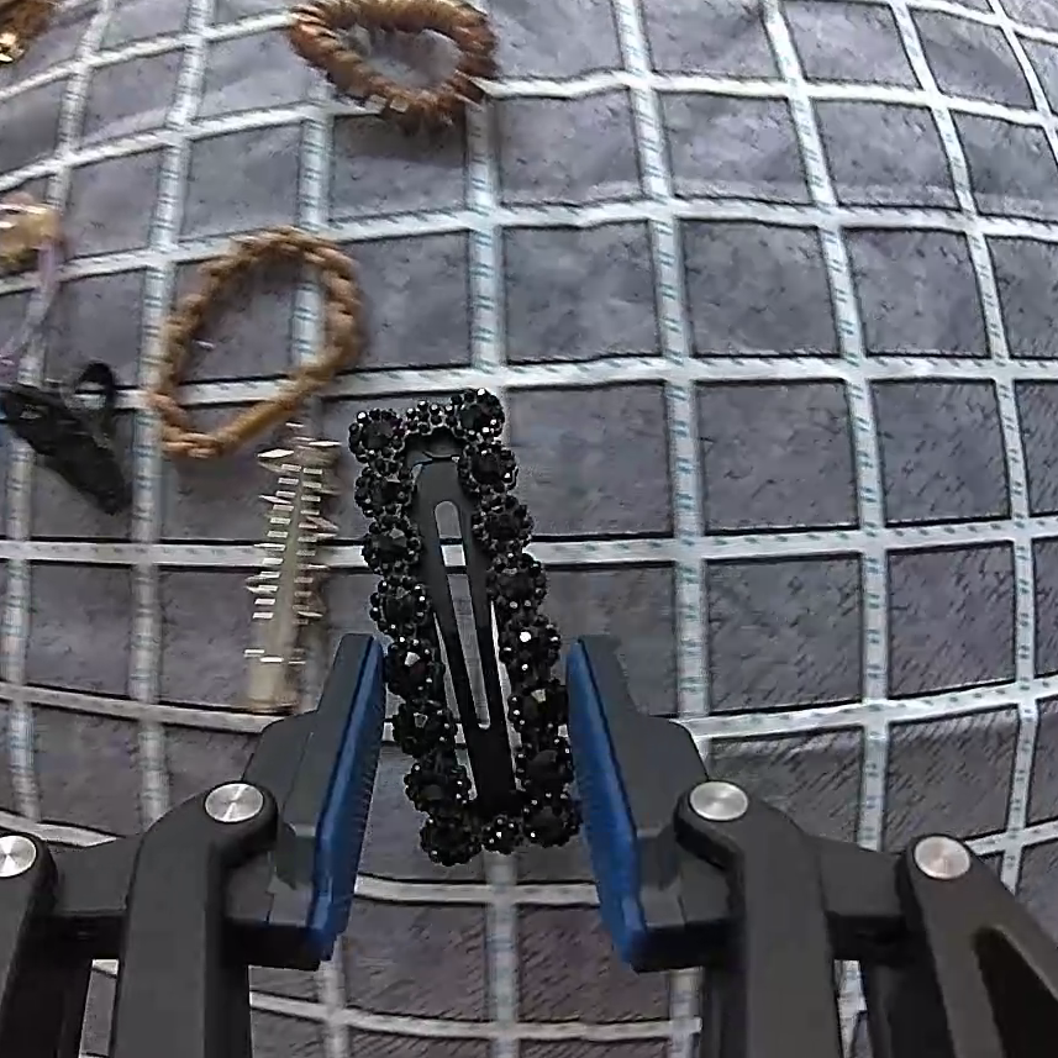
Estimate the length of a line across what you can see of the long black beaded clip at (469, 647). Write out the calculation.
Real size: about 8.0 cm
Endpoints: (424, 401), (507, 850)
Apparent size = sqrt((507 - 424)^2 + (850 - 401)^2) = 457 px
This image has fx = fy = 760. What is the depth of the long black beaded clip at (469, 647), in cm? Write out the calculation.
Depth = focal length * real size / apparent size = 760 * 8.0 / 457 = 13.3 cm
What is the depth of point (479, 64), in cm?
16.9
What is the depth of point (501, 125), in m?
0.181
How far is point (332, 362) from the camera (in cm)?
17.3
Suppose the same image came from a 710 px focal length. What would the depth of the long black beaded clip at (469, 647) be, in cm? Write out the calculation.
Depth = focal length * real size / apparent size = 710 * 8.0 / 457 = 12.4 cm
